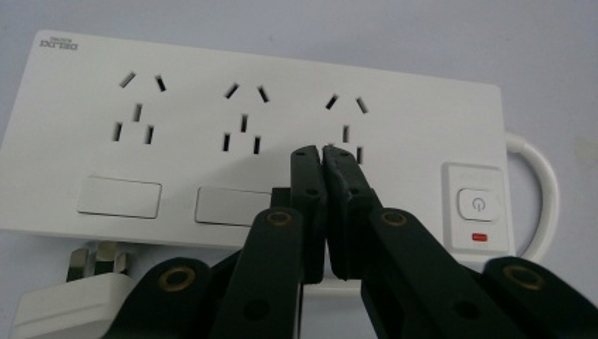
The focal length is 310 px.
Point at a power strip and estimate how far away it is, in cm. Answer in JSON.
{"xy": [157, 130], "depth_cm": 12.6}
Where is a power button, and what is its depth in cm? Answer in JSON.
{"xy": [476, 201], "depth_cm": 13.2}
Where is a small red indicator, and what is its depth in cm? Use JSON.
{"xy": [478, 236], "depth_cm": 12.8}
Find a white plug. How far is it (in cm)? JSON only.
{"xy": [69, 310], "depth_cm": 9.9}
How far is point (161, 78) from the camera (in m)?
0.132
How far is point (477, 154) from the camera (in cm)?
13.9
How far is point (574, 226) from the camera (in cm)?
16.4
